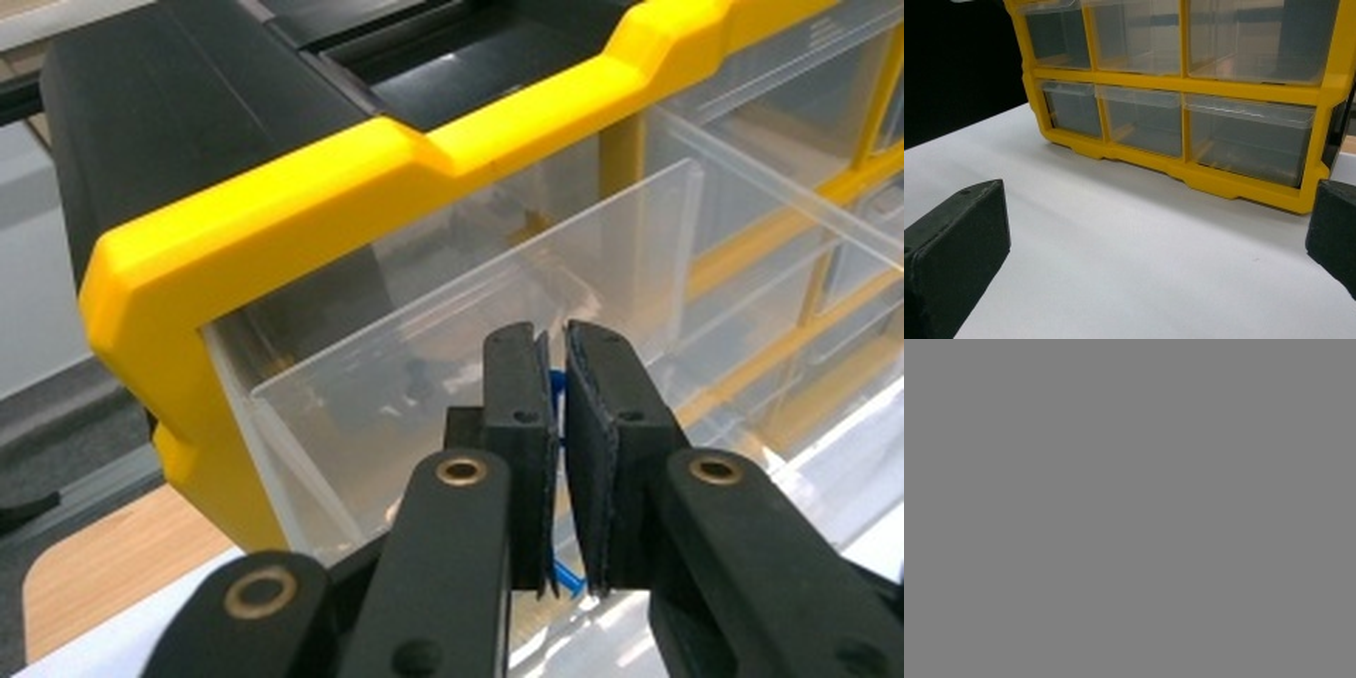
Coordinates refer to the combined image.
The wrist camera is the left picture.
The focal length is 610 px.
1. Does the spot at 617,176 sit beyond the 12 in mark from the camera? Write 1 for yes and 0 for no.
0
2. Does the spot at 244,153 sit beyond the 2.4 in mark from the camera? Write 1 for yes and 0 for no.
1
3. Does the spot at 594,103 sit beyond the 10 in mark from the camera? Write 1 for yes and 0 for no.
0
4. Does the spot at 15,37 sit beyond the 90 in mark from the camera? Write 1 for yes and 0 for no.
0
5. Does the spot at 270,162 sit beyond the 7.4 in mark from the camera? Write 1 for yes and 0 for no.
0
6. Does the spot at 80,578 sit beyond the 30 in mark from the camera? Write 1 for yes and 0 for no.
0
